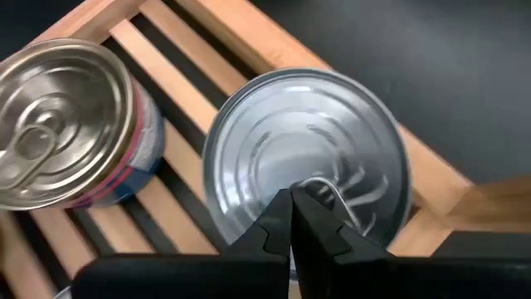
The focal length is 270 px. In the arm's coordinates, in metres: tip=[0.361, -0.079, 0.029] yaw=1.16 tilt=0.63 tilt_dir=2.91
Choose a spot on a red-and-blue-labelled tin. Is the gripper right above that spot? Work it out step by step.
Red-and-blue-labelled tin: pixel (61, 124)
Spot straight below the gripper: (296, 205)
Offset right in the picture ≈ -0.109 m
Offset up in the picture ≈ 0.035 m
Picture right, in the arm's axes = (cos(yaw), sin(yaw)) = (cos(1.16), sin(1.16)) = (0.399, 0.917)
Picture up, in the arm's axes = (-sin(yaw), cos(yaw)) = (-0.917, 0.399)
Move = offset right × picture right + offset up × picture up = -0.109 × (0.399, 0.917) + 0.035 × (-0.917, 0.399) = (-0.076, -0.086) m
Goal = tip + move = (0.361, -0.079) + (-0.076, -0.086) = (0.285, -0.165) m
Distance to move = √((-0.076)² + (-0.086)²) = 0.115 m
Lined up (within 0.02 m)? 0.115 ≥ 0.02, so no
